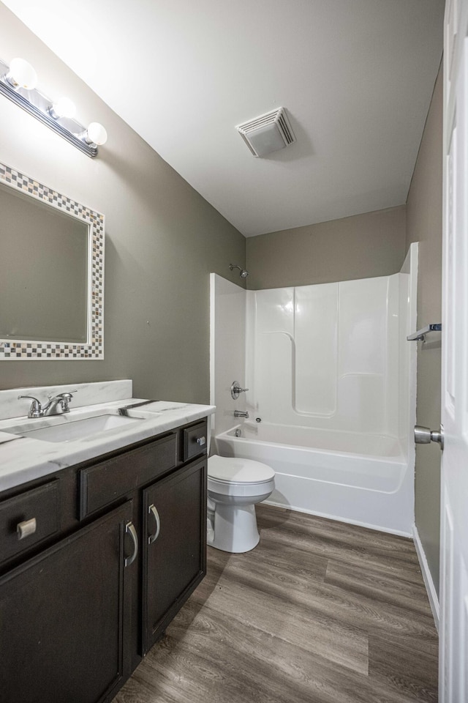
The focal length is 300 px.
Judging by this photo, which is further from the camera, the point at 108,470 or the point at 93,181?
the point at 93,181

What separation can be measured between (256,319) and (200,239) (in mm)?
1127

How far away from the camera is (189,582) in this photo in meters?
1.33

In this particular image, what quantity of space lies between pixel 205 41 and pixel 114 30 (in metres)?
0.37

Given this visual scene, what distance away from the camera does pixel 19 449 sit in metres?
0.77

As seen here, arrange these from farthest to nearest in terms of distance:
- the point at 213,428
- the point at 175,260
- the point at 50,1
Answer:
the point at 213,428 → the point at 175,260 → the point at 50,1

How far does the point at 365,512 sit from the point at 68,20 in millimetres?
2988

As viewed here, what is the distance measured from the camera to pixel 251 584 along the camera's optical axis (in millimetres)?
1534

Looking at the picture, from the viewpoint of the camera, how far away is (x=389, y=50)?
130 cm

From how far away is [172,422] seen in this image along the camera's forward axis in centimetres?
117

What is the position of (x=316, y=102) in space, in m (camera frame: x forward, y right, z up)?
(1.56, 0.43, 1.29)

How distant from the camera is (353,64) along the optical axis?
1.37 metres

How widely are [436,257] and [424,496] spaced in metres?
1.27

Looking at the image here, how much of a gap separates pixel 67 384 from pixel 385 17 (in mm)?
1979

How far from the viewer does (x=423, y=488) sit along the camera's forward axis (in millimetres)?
1676

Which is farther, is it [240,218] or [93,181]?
[240,218]

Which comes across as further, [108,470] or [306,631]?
[306,631]

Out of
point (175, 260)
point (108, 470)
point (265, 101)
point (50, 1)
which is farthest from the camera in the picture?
point (175, 260)

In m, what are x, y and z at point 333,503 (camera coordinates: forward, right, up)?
(2.14, 0.71, -1.08)

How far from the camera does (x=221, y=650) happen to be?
118cm

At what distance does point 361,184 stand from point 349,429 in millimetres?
2057

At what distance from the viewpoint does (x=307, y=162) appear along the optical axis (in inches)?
79.5

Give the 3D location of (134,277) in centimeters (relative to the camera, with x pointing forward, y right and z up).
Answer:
(173, -57, 43)
